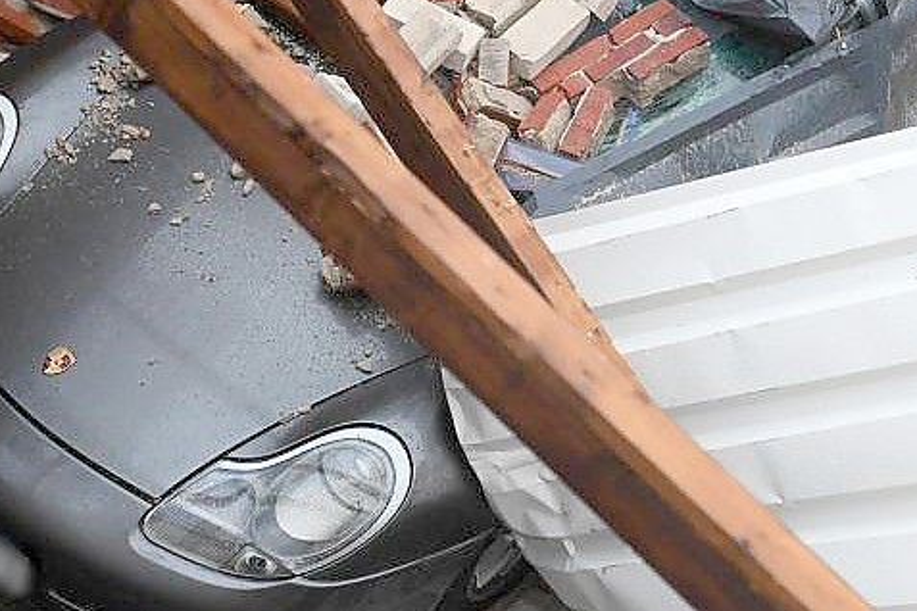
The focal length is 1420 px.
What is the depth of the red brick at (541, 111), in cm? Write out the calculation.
Endpoints: (519, 127), (569, 104)
True size ≈ 12.9 cm
Apparent size = √((569 − 519)² + (127 − 104)²) = 55 px
Depth = focal length × true size ÷ apparent size = 1420 × 12.9 ÷ 55 = 333.1 cm
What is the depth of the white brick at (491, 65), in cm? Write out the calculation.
Endpoints: (494, 38), (494, 86)
True size ≈ 11.4 cm
Apparent size = 86 − 38 = 48 px
Depth = focal length × true size ÷ apparent size = 1420 × 11.4 ÷ 48 = 337.2 cm
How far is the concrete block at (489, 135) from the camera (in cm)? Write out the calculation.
Endpoints: (469, 120), (508, 139)
True size ≈ 9.9 cm
Apparent size = √((508 − 469)² + (139 − 120)²) = 43 px
Depth = focal length × true size ÷ apparent size = 1420 × 9.9 ÷ 43 = 326.9 cm
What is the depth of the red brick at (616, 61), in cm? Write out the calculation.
Endpoints: (589, 76), (648, 38)
True size ≈ 16.7 cm
Apparent size = √((648 − 589)² + (76 − 38)²) = 70 px
Depth = focal length × true size ÷ apparent size = 1420 × 16.7 ÷ 70 = 338.8 cm
